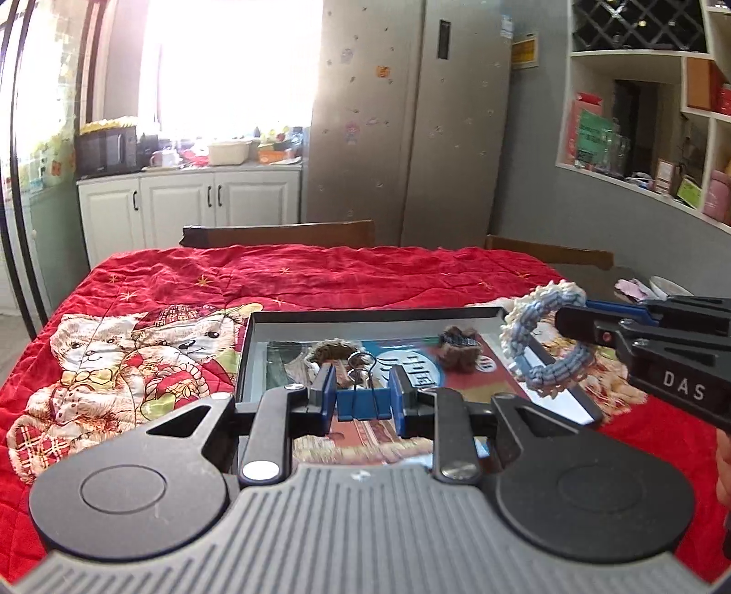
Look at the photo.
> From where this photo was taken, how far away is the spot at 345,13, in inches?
~41.5 inches
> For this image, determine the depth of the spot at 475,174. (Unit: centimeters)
~149.4 centimeters
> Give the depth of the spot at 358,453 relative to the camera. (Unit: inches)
~9.8 inches
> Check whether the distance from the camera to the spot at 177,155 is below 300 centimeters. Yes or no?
Yes
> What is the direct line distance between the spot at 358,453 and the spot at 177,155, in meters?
~1.912 meters
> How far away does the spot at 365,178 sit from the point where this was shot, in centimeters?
~141.0 centimeters
